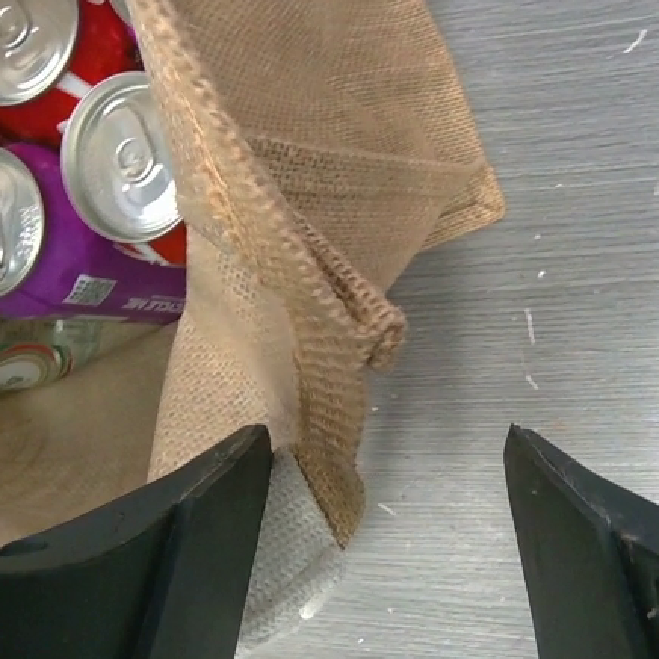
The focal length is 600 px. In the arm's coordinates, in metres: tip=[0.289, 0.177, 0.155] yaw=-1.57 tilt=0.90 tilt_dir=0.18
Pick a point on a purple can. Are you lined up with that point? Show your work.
Purple can: at (3, 241)
Going straight down, the gripper lands at: (455, 409)
Offset right in the image ≈ -0.141 m
Offset up in the image ≈ 0.063 m
Image right, in the arm's axes = (cos(yaw), sin(yaw)) = (cos(-1.57), sin(-1.57)) = (0.001, -1.000)
Image up, in the arm's axes = (-sin(yaw), cos(yaw)) = (1.000, 0.001)
Move = offset right × image right + offset up × image up = -0.141 × (0.001, -1.000) + 0.063 × (1.000, 0.001) = (0.063, 0.141) m
New position = tip + move = (0.289, 0.177) + (0.063, 0.141) = (0.352, 0.318) m
Length of the move = √(0.063² + 0.141²) = 0.154 m
Lined up (within 0.02 m)? 0.154 ≥ 0.02, so no
